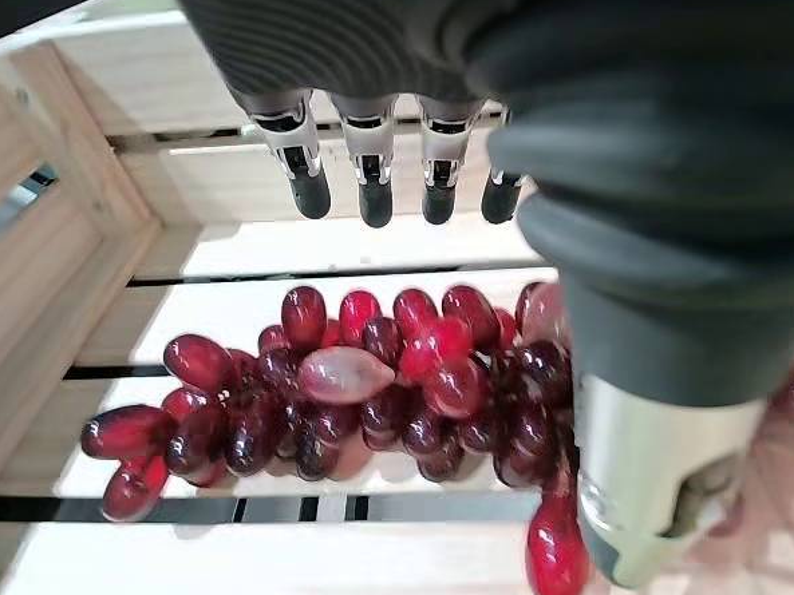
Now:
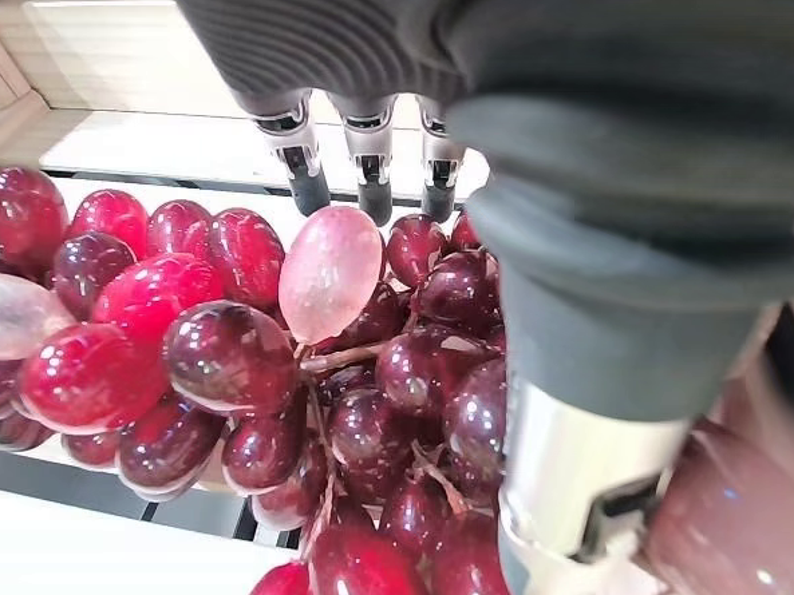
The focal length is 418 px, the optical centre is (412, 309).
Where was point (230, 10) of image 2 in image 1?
on the gripper
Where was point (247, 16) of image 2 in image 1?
on the gripper
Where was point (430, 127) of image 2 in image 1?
on the gripper
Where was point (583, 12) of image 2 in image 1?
on the gripper
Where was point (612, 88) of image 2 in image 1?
on the gripper
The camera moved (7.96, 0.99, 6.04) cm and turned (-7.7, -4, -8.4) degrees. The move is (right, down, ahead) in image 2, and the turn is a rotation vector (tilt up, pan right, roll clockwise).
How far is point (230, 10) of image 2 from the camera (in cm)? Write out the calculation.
Same point in image 1: it moves with the camera, so can't triangulate
Estimated depth: about 6.5 cm
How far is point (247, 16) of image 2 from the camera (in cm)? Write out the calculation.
Same point in image 1: it moves with the camera, so can't triangulate
Estimated depth: about 6.5 cm
